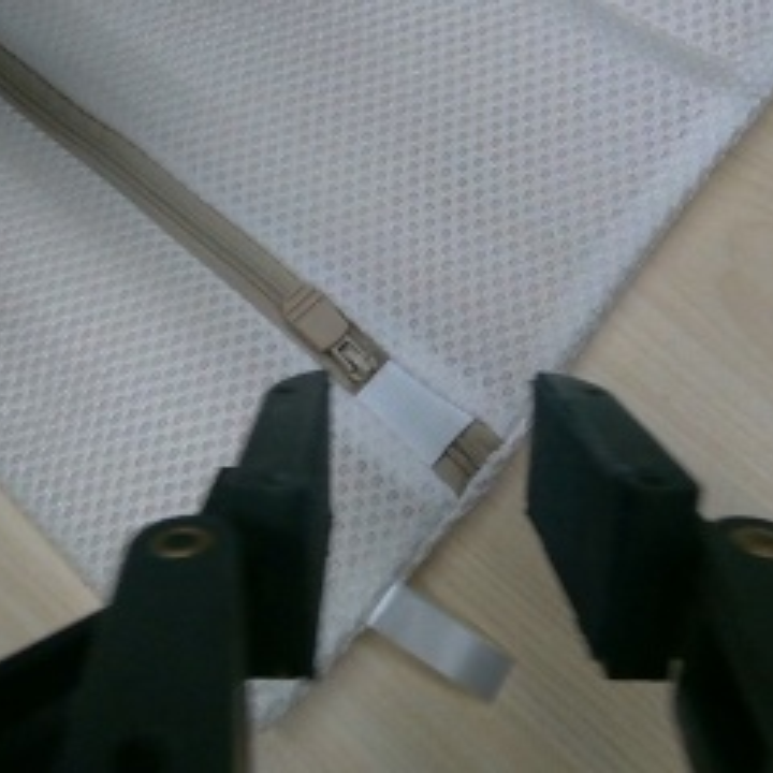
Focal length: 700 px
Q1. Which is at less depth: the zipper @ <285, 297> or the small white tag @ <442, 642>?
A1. the small white tag

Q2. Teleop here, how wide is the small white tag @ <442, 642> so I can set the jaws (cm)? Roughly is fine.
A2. 1 centimeter

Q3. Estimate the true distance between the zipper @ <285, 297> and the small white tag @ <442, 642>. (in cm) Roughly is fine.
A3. 9 centimeters

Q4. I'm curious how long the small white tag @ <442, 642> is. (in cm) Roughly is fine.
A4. 3 centimeters

